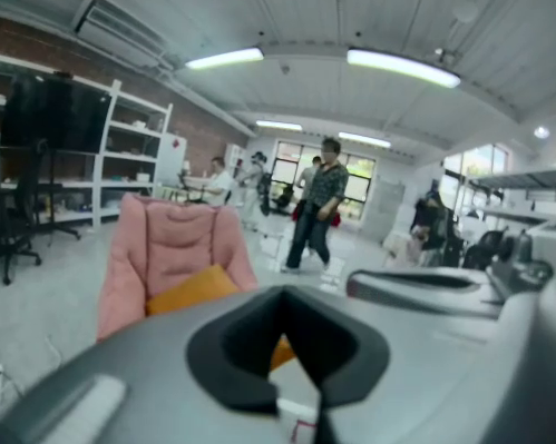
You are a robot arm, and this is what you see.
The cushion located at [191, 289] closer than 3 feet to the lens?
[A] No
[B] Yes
[B]
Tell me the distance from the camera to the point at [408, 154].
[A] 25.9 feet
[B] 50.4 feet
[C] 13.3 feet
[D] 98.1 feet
[C]
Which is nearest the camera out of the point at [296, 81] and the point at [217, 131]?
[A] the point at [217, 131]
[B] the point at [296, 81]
[B]
